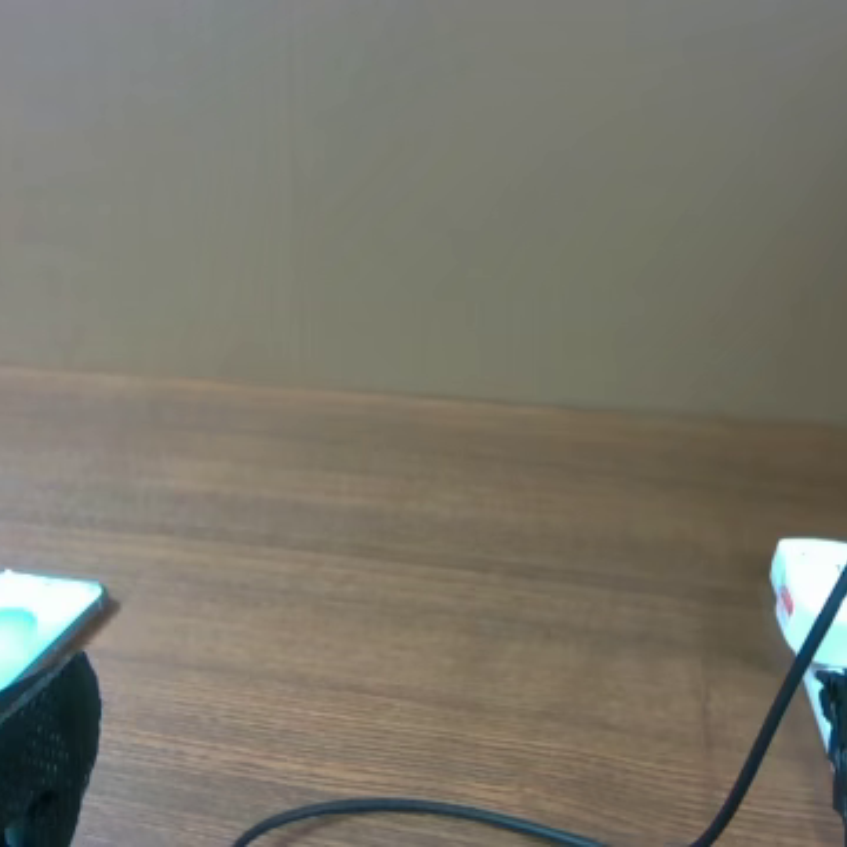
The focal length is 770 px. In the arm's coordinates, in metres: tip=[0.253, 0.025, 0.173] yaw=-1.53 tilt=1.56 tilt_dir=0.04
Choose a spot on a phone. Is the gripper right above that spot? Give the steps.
Phone: pixel (17, 619)
Spot straight below the gripper: below the image
Error right in the image ≈ -0.215 m
Error up in the image ≈ 0.220 m
Image right, in the arm's axes = (cos(yaw), sin(yaw)) = (cos(-1.53), sin(-1.53)) = (0.041, -0.999)
Image up, in the arm's axes = (-sin(yaw), cos(yaw)) = (0.999, 0.041)
Move = error right · image right + error up · image up = -0.215 · (0.041, -0.999) + 0.220 · (0.999, 0.041) = (0.211, 0.224) m
New position = tip + move = (0.253, 0.025) + (0.211, 0.224) = (0.464, 0.249) m
Length of the move = √(0.211² + 0.224²) = 0.308 m
Lined up (within 0.02 m)? 0.308 ≥ 0.02, so no
